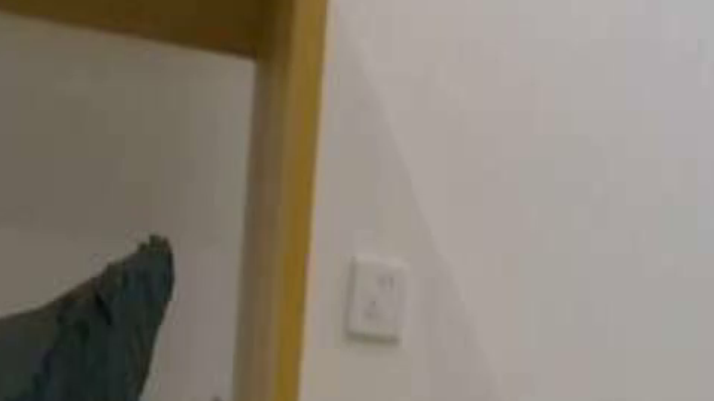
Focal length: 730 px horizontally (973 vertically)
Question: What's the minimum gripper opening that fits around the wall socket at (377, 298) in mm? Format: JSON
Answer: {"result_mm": 91}

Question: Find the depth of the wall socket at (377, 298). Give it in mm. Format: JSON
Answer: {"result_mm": 1110}

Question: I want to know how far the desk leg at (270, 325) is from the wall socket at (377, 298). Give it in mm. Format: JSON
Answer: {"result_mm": 494}

